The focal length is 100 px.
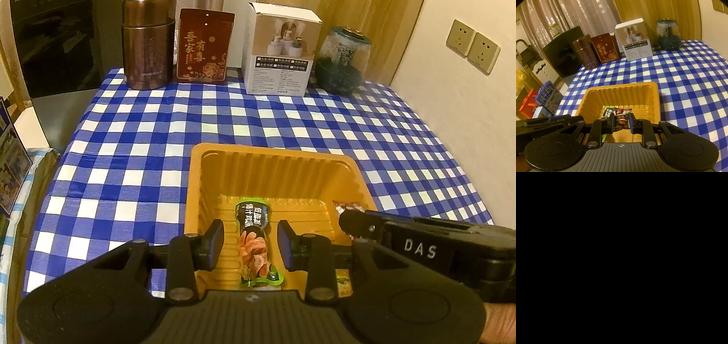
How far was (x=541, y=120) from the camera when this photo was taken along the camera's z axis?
0.477 ft

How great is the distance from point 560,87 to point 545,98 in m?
0.72

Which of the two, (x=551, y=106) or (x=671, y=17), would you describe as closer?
(x=671, y=17)

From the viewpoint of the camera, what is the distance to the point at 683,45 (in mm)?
444

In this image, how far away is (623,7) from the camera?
0.39 metres

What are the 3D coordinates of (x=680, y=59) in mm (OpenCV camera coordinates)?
(261, -142, 371)

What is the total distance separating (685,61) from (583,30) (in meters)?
1.46

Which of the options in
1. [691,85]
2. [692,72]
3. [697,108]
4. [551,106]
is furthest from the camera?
[551,106]

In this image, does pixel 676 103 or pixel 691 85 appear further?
pixel 691 85

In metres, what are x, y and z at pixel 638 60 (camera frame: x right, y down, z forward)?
(0.085, -0.155, 0.467)

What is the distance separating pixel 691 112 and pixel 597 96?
0.937 feet

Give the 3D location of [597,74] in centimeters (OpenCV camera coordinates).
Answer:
(-12.2, -9.1, 49.3)

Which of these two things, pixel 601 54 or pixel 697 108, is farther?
pixel 601 54

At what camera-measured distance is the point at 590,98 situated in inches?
11.81

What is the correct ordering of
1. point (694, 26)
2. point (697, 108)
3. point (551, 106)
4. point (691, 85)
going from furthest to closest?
1. point (551, 106)
2. point (694, 26)
3. point (691, 85)
4. point (697, 108)

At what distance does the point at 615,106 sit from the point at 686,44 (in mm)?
538

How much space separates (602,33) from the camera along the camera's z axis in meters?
1.28

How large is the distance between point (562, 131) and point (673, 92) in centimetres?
29.9

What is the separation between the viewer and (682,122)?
205 millimetres

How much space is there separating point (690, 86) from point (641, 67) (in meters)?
0.23

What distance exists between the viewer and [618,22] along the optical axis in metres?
1.12

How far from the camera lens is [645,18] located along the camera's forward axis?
16.66 inches

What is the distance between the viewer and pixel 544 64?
41.56 inches
